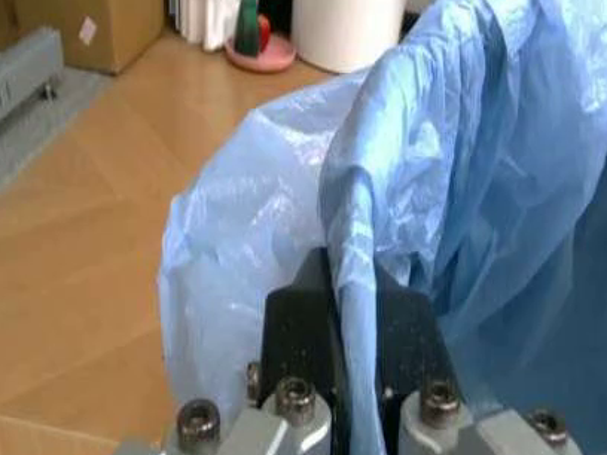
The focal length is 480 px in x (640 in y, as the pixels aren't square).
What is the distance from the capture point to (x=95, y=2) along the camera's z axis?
120.2cm

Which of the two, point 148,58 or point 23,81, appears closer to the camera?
point 23,81

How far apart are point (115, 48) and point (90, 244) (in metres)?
0.602

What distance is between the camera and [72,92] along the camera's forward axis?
1174 mm

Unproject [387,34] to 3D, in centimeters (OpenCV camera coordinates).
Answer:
(24.8, -42.2, 146.4)

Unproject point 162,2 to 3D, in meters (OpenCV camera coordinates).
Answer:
(-0.420, -0.502, 1.487)

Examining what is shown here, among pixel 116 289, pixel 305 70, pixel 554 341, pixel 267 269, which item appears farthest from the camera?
pixel 305 70

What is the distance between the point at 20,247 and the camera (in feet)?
2.477

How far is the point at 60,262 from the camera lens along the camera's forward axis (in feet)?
2.442

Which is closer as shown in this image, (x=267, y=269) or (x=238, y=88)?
(x=267, y=269)

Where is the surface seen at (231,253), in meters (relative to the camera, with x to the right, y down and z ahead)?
(-0.024, 0.007, 0.160)

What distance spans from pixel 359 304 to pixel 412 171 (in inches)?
1.94

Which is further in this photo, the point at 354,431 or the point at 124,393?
the point at 124,393

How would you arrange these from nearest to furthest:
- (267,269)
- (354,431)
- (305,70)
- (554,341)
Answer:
(354,431) < (267,269) < (554,341) < (305,70)

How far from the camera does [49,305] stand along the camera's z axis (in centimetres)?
67.7

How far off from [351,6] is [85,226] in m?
0.907

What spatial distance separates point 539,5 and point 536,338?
0.105m

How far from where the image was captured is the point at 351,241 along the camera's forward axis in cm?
10.2

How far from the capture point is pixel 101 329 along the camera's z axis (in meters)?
0.659

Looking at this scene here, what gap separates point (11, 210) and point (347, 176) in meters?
0.874

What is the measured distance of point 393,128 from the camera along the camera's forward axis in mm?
119

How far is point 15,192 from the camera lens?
2.812ft
